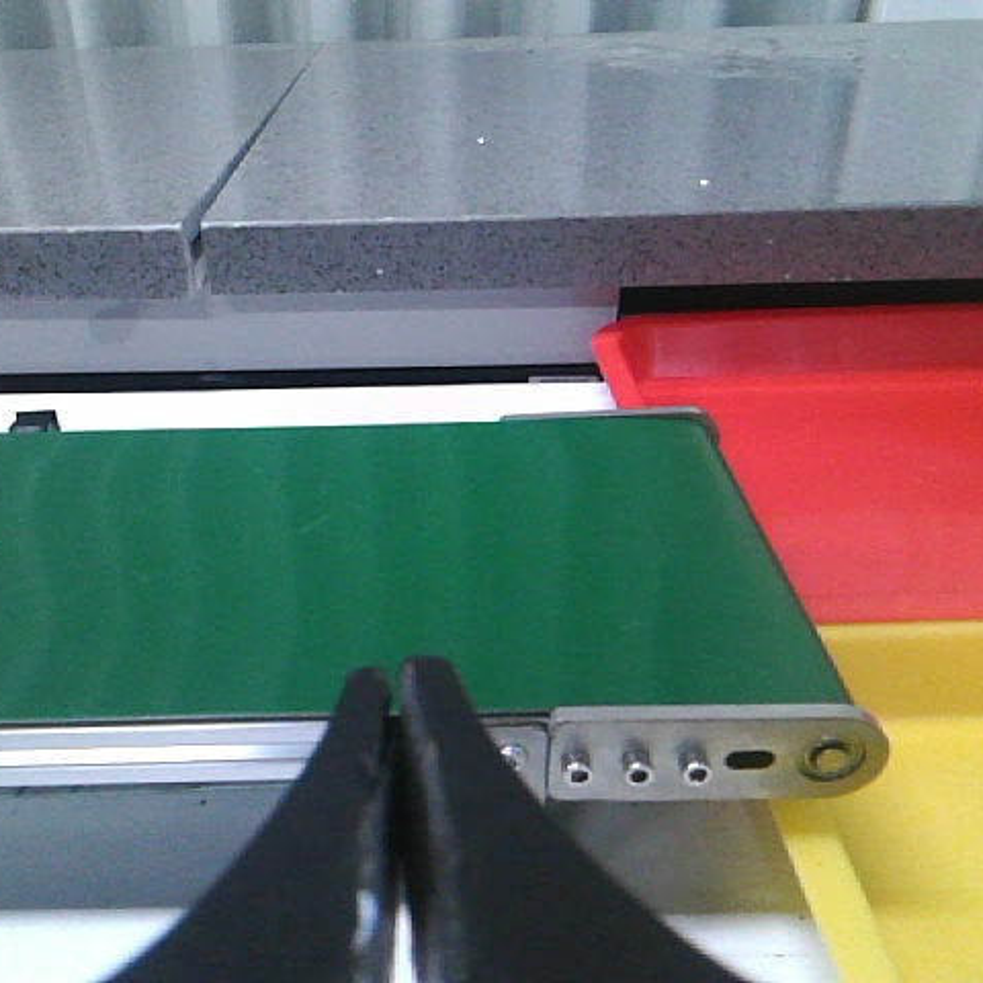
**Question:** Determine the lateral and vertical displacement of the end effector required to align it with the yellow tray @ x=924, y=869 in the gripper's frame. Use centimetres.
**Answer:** Go 14.6 centimetres to the right and 13.5 centimetres down.

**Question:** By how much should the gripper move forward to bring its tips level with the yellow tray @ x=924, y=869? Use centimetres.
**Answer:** Around 13.1 centimetres to go.

